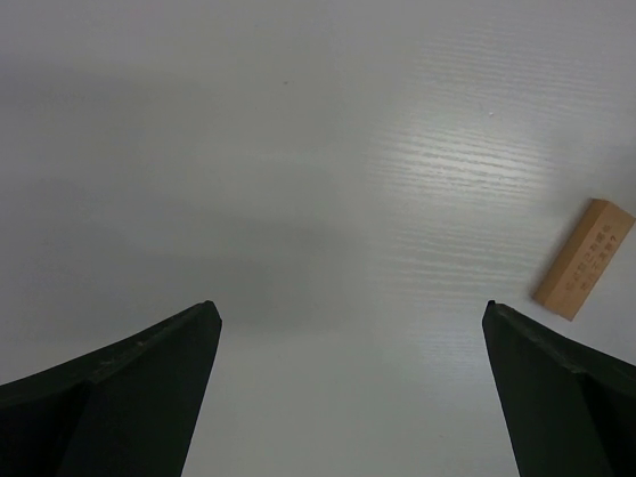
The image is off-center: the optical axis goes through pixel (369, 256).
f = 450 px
Please report the offset of the tan bar from the fingertips as a signed x, y, z triple in inches along the camera axes x right, y up, z forward.
=> (5.5, 0.6, 4.9)
